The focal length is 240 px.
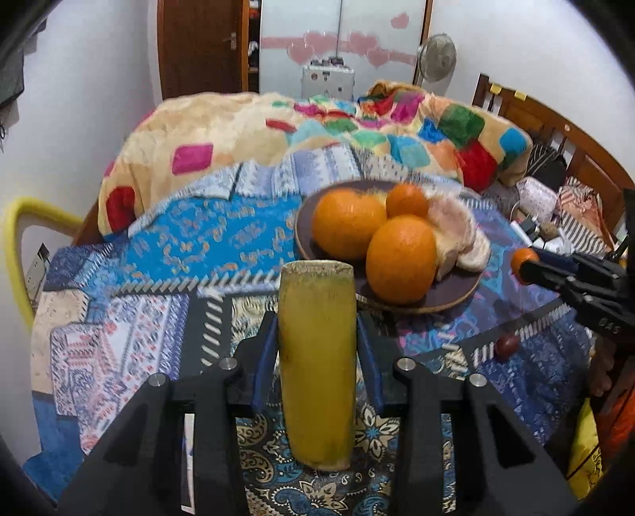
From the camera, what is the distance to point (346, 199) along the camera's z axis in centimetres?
18.9

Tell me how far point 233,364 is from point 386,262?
111 mm

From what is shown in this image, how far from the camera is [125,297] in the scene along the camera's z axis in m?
0.18

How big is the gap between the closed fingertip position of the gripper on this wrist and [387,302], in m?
0.06

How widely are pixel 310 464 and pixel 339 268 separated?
110 millimetres

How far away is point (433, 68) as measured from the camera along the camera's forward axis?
120.8 cm

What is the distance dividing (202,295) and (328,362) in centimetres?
13.9

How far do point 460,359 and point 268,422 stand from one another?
14.9 cm

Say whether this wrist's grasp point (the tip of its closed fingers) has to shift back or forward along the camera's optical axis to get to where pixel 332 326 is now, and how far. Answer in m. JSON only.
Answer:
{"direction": "back", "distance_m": 0.030}

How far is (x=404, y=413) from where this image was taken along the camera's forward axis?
61 millimetres

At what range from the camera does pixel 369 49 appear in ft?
4.74

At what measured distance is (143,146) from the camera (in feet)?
1.45

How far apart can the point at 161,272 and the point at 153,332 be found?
6.8 cm

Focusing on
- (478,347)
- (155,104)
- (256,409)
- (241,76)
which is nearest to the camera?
(256,409)

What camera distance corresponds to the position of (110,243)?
397mm

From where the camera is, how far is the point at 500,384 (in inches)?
5.30

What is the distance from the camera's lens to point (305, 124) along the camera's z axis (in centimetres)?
52.0

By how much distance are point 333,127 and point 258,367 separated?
2.186 ft

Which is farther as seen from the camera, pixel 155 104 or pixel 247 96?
pixel 155 104

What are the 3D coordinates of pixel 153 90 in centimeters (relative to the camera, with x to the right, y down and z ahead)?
(-169.8, -170.8, 162.9)

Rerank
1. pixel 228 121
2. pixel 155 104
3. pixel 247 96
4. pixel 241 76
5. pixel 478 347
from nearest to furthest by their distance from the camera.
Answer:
1. pixel 478 347
2. pixel 228 121
3. pixel 247 96
4. pixel 241 76
5. pixel 155 104

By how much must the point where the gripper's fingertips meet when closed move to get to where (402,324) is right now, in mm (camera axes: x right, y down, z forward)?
(66, 19, 49)

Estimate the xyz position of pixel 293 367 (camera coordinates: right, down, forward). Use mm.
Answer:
(-12, 50, 101)

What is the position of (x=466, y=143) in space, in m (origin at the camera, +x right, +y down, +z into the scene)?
(0.445, -0.339, 0.579)

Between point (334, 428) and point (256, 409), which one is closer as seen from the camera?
point (256, 409)

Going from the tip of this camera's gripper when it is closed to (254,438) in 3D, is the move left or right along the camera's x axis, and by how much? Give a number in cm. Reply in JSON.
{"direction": "left", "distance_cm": 3.9}

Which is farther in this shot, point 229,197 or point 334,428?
point 229,197
